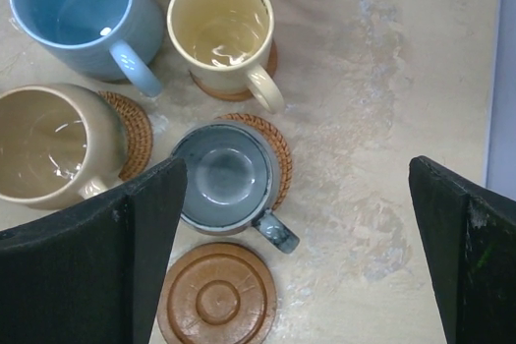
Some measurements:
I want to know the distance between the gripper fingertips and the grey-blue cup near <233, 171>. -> It measures 22.8 cm.
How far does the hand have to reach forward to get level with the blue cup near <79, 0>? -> The blue cup near <79, 0>: 23.8 cm.
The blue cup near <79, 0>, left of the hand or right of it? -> For the blue cup near <79, 0>, it's left.
